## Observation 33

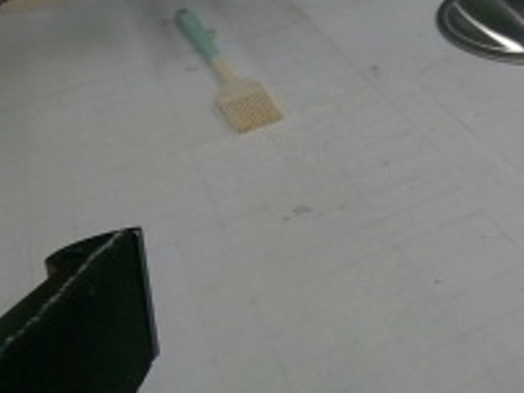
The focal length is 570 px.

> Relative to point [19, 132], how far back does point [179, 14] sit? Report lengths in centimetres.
9.9cm farther.
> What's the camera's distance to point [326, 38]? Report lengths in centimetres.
Its depth is about 43.7cm.
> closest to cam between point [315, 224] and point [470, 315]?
That would be point [470, 315].
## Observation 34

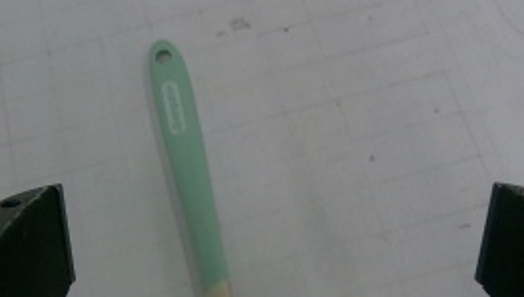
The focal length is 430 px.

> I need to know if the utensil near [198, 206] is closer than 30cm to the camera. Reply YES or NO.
YES
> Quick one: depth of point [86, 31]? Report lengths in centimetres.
Somewhere near 19.7cm.
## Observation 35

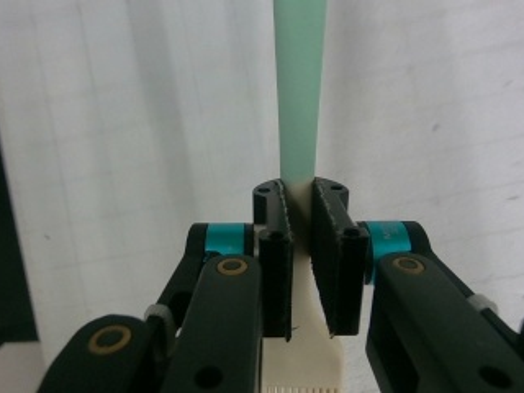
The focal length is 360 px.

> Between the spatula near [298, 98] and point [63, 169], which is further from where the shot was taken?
Point [63, 169] is more distant.
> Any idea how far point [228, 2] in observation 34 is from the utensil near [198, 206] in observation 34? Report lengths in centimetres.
Around 9.5cm.
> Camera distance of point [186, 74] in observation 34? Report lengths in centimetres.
Point [186, 74] in observation 34 sits about 19.1cm away.
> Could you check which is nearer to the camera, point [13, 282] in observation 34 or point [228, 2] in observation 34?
Point [13, 282] in observation 34 is nearer the lens.
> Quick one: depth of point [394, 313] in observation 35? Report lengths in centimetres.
About 6.3cm.
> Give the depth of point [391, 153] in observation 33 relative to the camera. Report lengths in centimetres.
I'd say 31.6cm.
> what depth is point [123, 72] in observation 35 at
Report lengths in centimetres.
Somewhere near 16.4cm.
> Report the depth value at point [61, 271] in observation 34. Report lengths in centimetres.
It's 8.3cm away.
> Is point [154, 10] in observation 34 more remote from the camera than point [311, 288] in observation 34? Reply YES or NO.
YES
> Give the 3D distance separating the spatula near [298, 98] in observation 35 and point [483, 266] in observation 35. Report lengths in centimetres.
Straight line: 12.6cm.
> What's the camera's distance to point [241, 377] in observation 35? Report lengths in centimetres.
It's 4.7cm away.
